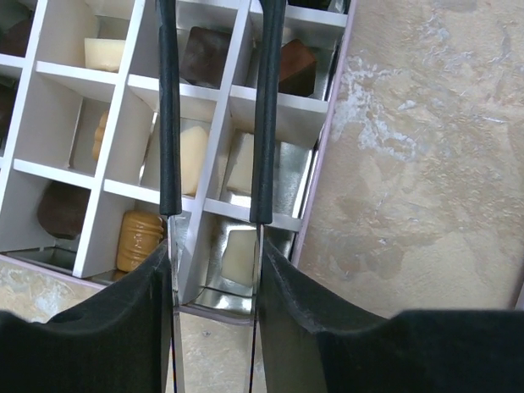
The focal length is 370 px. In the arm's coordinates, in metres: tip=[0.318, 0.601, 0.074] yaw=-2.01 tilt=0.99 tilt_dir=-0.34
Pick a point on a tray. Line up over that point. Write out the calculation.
Tray: at (67, 92)
Where the gripper would land: (224, 246)
Error right in the picture ~ -0.083 m
Error up in the picture ~ 0.081 m
Picture right, in the arm's axes = (cos(yaw), sin(yaw)) = (cos(-2.01), sin(-2.01)) = (-0.425, -0.905)
Picture up, in the arm's axes = (-sin(yaw), cos(yaw)) = (0.905, -0.425)
Move = error right * picture right + error up * picture up = -0.083 * (-0.425, -0.905) + 0.081 * (0.905, -0.425) = (0.109, 0.041) m
Goal = tip + move = (0.318, 0.601) + (0.109, 0.041) = (0.427, 0.642) m
Distance to move = sqrt(0.109**2 + 0.041**2) = 0.116 m
Lined up to begin with (within 0.02 m)? 0.116 >= 0.02, so no
